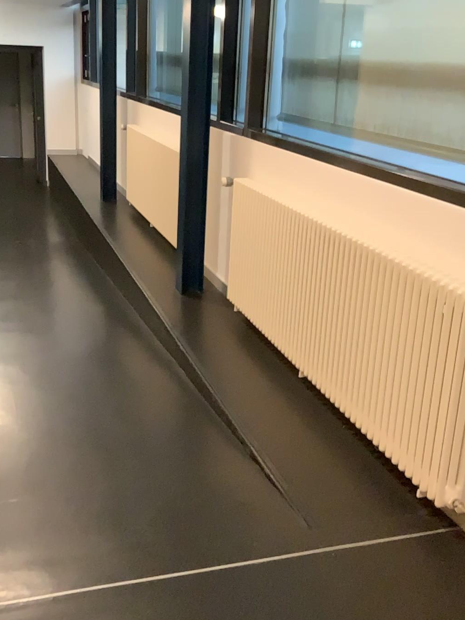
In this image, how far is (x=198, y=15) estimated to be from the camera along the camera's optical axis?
4360mm

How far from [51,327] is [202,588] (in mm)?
2743

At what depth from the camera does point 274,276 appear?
3761mm

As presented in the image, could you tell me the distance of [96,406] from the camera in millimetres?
3507

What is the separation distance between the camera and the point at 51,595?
214 centimetres

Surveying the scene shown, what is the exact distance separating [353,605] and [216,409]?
1.36 metres

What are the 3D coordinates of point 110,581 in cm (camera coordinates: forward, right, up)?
(221, -37, -81)

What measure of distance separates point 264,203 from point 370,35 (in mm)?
989

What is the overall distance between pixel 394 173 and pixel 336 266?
45 cm

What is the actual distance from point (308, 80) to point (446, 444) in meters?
2.25

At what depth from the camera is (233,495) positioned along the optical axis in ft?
8.93

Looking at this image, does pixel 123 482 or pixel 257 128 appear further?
pixel 257 128

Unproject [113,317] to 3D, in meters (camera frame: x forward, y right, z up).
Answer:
(4.91, -0.80, -0.05)

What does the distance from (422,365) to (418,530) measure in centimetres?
56

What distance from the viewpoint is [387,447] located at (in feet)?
9.03

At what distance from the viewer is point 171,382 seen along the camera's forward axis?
3.85m

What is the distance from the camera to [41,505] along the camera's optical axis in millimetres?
2596

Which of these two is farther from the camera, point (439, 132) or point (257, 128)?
point (257, 128)

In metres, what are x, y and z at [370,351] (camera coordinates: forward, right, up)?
(2.86, 0.53, -0.16)

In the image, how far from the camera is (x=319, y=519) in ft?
8.46
